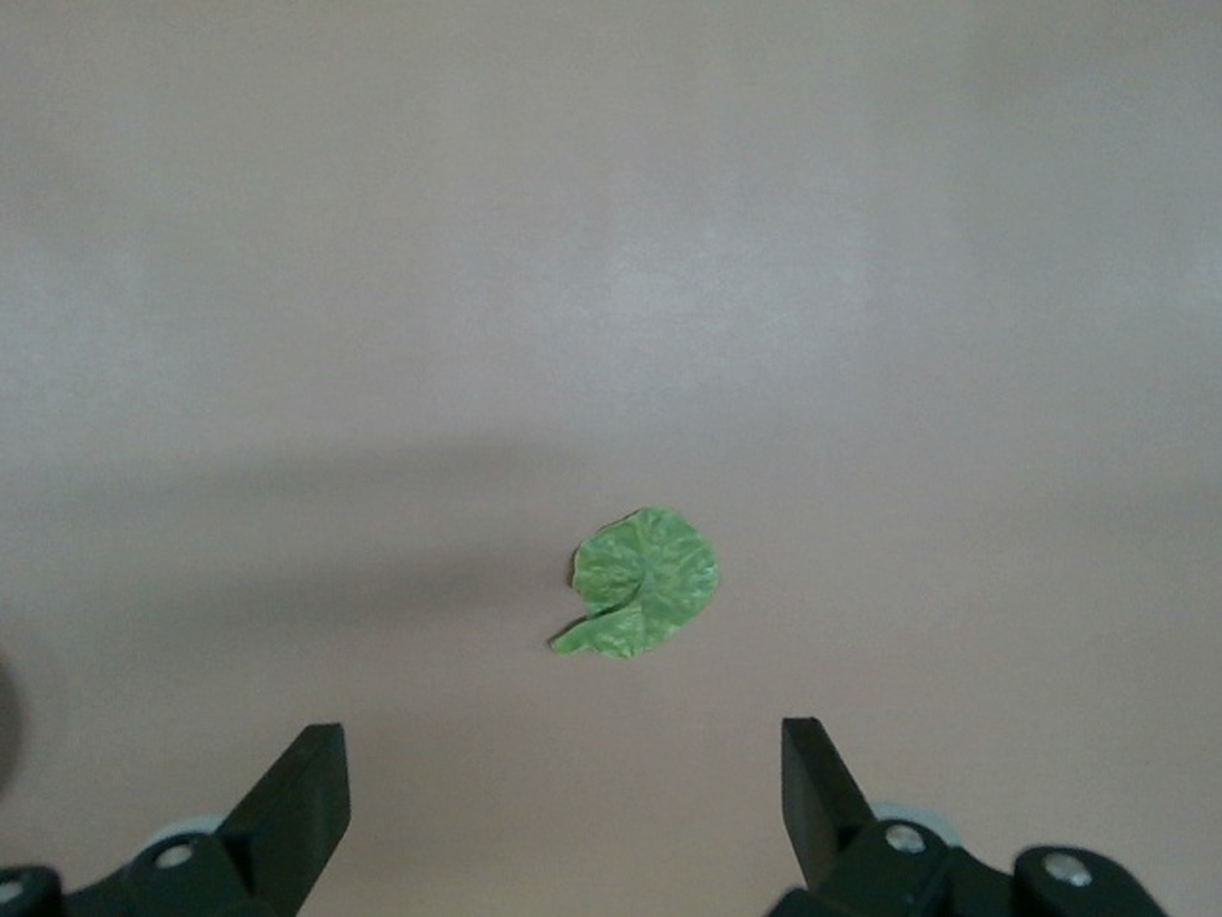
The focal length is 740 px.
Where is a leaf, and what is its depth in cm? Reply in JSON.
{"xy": [646, 574], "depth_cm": 58.8}
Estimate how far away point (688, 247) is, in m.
0.560
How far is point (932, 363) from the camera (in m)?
0.582
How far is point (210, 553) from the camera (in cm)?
56.7
